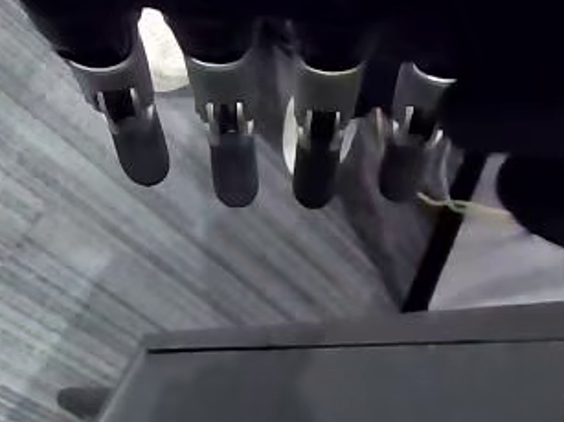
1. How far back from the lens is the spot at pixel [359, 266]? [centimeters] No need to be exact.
Approximately 86 cm.
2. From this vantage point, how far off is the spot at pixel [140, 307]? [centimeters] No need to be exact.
It's 67 cm away.
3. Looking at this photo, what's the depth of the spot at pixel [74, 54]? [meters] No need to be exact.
I'd estimate 0.12 m.
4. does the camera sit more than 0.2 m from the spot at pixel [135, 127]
no
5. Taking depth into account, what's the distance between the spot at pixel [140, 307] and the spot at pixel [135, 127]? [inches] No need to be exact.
It comes to 21 in.
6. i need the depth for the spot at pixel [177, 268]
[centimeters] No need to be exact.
The camera is 70 cm from the spot at pixel [177, 268].
